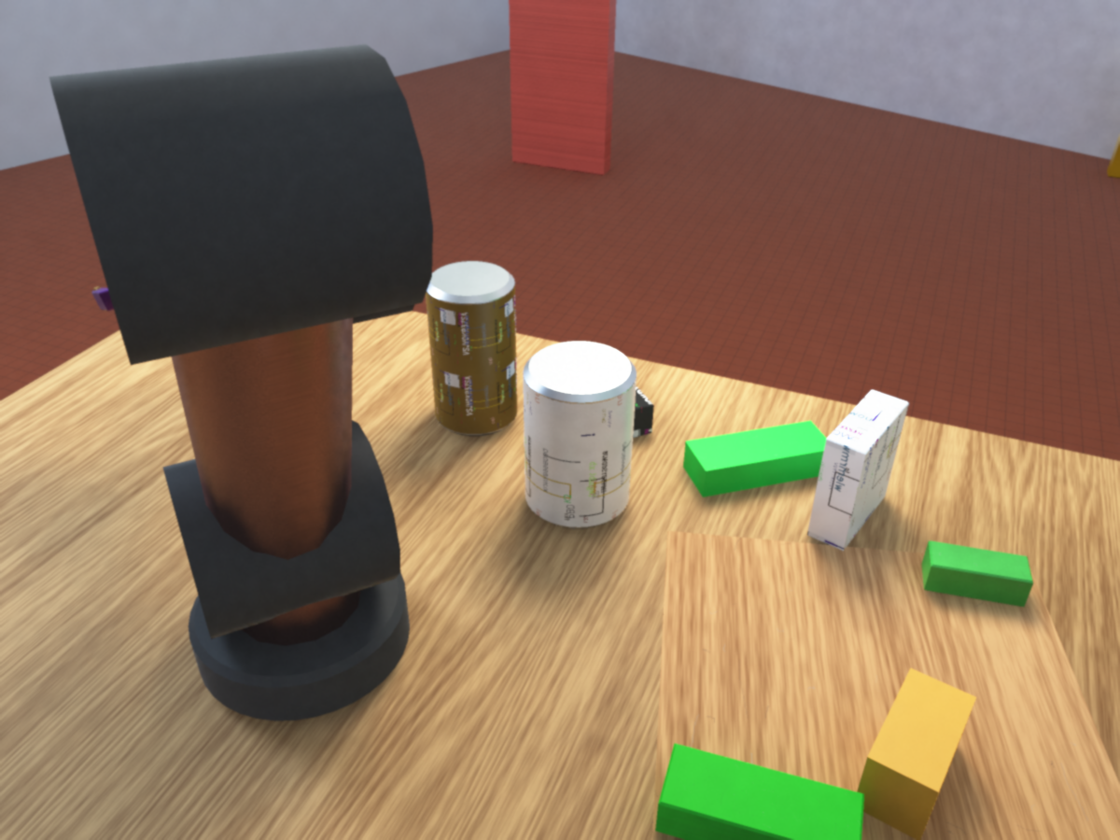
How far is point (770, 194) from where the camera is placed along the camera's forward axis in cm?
289.2

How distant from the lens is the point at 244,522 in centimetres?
44.2

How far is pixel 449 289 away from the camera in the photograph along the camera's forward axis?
680 mm

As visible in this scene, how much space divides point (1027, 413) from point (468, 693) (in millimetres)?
1696

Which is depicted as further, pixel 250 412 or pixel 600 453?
pixel 600 453

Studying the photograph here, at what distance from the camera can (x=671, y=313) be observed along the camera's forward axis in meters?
2.25

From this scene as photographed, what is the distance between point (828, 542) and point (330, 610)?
1.079 feet

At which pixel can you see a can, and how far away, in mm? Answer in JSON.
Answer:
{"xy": [473, 347], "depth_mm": 692}

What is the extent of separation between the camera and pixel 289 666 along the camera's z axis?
0.50 meters

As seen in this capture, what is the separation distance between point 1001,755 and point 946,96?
346.7 cm

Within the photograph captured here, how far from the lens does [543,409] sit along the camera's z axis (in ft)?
1.97

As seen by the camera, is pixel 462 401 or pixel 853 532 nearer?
pixel 853 532

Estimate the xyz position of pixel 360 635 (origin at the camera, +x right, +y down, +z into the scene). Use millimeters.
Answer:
(-110, 119, 522)

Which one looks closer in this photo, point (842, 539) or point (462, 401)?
point (842, 539)

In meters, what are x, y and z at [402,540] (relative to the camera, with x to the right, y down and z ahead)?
(-0.106, 0.082, 0.639)

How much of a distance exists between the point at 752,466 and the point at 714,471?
0.03 metres

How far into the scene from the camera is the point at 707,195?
2882 millimetres

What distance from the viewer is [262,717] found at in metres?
0.51
